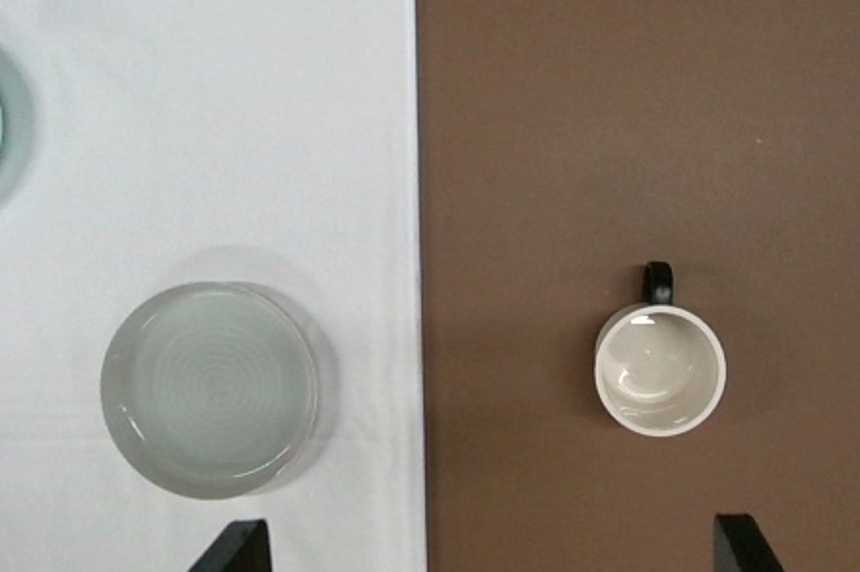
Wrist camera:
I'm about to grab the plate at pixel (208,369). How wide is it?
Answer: Probably around 18.6 centimeters.
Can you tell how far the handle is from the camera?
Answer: 58.9 centimeters.
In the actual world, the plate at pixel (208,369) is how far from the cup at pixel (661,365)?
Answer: About 38.2 centimeters.
